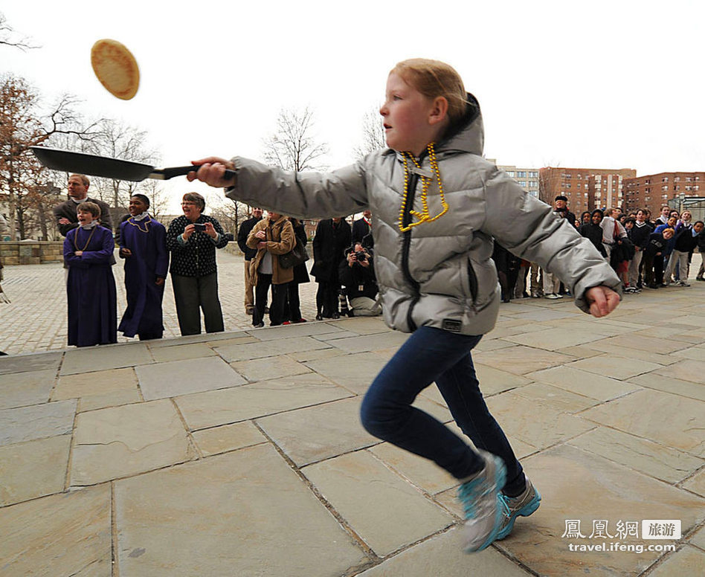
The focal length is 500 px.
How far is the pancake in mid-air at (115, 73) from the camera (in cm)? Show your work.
Edge pixels: (98, 40), (133, 98)
True size ≈ 36.4 cm
Apparent size = √((133 − 98)² + (98 − 40)²) = 68 px
Distance from the camera = focal length × true size ÷ apparent size = 500 × 36.4 ÷ 68 = 267.6 cm
